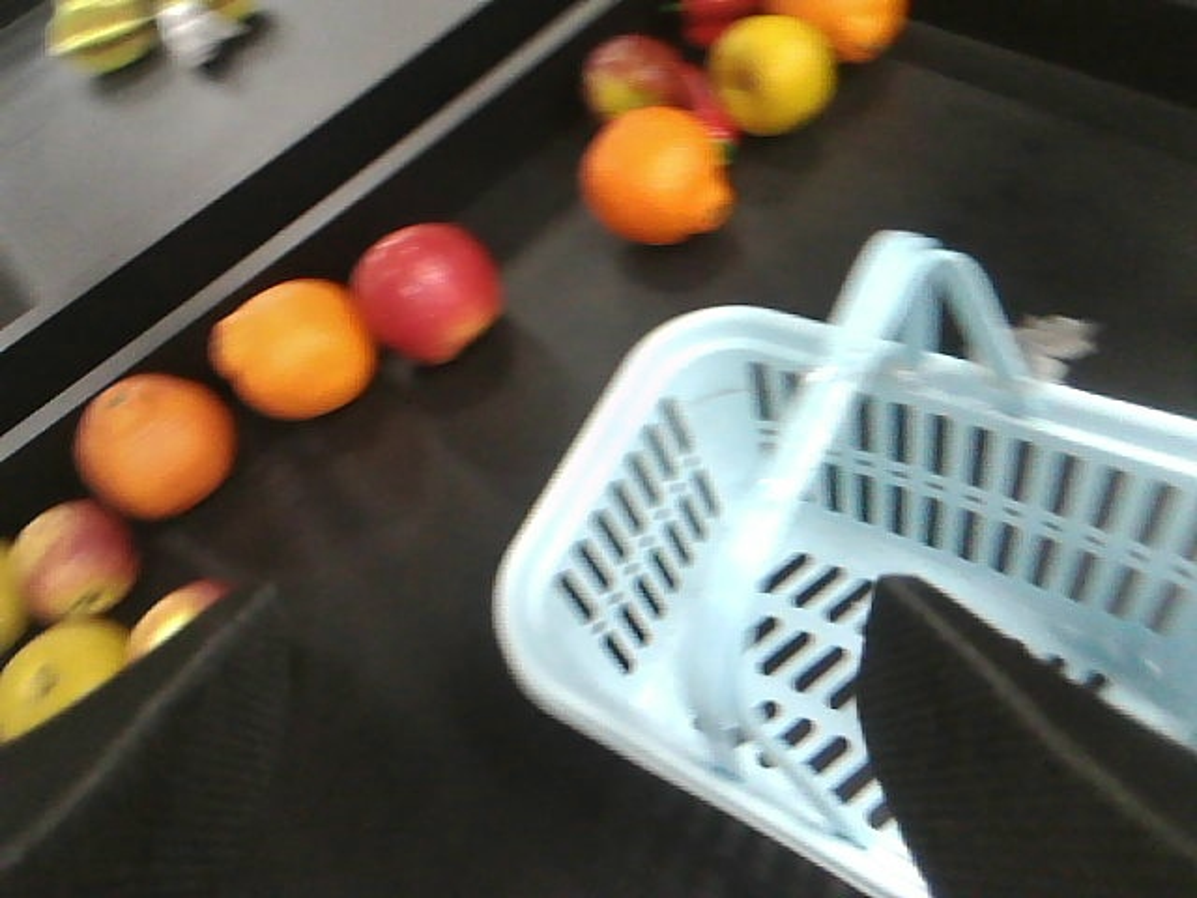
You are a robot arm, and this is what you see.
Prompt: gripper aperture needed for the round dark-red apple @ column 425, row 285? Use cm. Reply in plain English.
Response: The span of the round dark-red apple @ column 425, row 285 from edge to edge is 9.4 centimetres.

